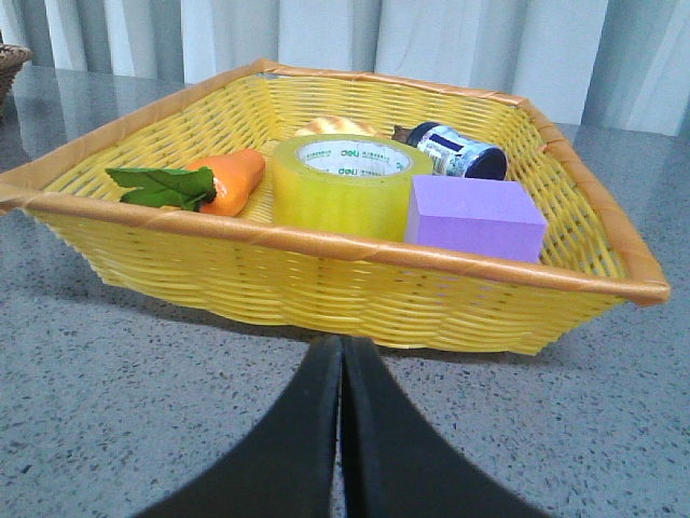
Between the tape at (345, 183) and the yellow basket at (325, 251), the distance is 109 millimetres.
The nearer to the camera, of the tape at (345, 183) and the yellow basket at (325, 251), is the yellow basket.
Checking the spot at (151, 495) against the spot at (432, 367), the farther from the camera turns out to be the spot at (432, 367).
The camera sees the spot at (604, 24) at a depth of 669 millimetres.
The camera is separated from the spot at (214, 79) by 451 millimetres.
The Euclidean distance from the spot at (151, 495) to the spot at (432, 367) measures 140 millimetres.
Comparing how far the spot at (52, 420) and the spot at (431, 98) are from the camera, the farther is the spot at (431, 98).
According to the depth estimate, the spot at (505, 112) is 541 millimetres from the camera.
